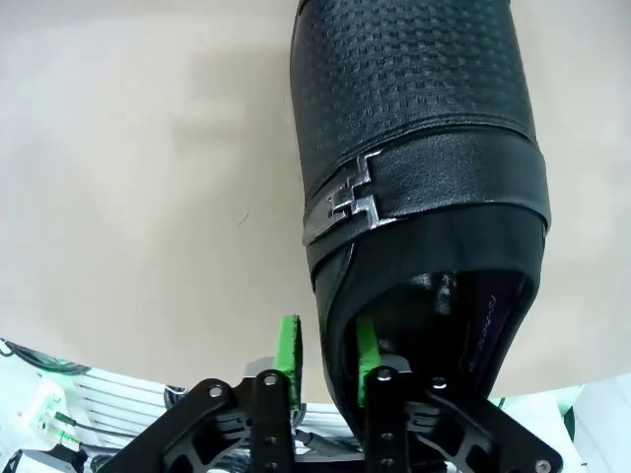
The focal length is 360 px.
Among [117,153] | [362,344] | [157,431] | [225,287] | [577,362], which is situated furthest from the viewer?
[577,362]

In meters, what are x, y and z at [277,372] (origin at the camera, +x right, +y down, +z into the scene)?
(-0.012, 0.043, 0.108)

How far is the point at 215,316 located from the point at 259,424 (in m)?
0.12

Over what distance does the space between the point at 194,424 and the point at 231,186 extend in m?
0.12

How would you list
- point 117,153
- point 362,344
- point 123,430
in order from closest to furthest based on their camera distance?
point 362,344 < point 117,153 < point 123,430

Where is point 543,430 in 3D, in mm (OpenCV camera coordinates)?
(341, 284, 397)

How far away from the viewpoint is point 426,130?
95 mm

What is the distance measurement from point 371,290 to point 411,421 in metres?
0.05

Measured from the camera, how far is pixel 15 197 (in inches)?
6.60

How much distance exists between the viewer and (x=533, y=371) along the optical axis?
235mm

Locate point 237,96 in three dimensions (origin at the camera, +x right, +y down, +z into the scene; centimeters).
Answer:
(-3.6, -6.6, 15.5)

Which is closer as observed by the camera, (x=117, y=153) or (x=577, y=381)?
(x=117, y=153)

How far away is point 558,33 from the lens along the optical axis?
0.14m

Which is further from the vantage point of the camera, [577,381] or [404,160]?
[577,381]

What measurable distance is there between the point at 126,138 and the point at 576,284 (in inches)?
11.67

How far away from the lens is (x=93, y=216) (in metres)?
0.17

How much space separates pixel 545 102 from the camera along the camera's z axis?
15.7 centimetres

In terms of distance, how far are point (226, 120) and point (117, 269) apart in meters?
0.11

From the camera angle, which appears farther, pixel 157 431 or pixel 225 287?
pixel 225 287

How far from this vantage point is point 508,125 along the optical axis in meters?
0.09

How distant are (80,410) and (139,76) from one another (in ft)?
1.76

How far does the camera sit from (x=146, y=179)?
0.17 meters

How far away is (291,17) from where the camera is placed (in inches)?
5.56
